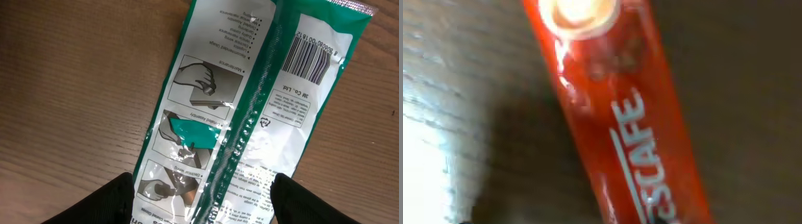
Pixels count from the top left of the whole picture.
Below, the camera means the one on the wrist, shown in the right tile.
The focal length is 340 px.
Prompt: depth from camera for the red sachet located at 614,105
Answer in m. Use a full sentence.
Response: The range from the camera to the red sachet located at 614,105 is 0.089 m.

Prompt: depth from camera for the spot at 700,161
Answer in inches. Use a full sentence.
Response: Relative to the camera, the spot at 700,161 sits at a depth of 4.2 in.

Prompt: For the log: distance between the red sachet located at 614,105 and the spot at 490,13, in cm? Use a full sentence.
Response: The distance of the red sachet located at 614,105 from the spot at 490,13 is about 4.0 cm.

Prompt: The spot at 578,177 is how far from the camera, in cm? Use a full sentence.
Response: The camera is separated from the spot at 578,177 by 9.9 cm.

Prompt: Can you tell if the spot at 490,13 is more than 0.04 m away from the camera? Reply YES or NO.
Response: YES.

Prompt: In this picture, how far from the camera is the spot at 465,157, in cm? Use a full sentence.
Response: In this image, the depth of the spot at 465,157 is roughly 9.0 cm.

